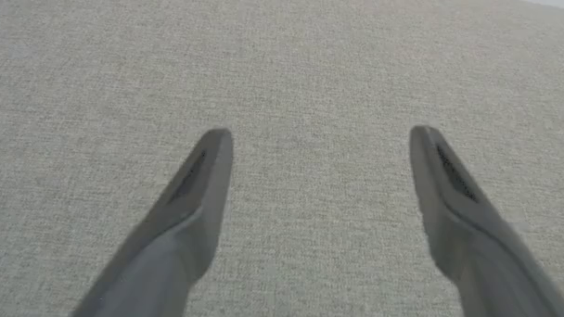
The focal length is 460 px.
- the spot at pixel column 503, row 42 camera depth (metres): 0.339
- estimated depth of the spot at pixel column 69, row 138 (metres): 0.222
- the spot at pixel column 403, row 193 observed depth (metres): 0.220
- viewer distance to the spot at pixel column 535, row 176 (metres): 0.237
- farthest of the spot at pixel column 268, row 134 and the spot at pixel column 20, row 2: spot at pixel column 20, row 2
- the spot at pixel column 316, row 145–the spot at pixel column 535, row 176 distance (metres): 0.119
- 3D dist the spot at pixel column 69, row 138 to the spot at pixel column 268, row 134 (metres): 0.097
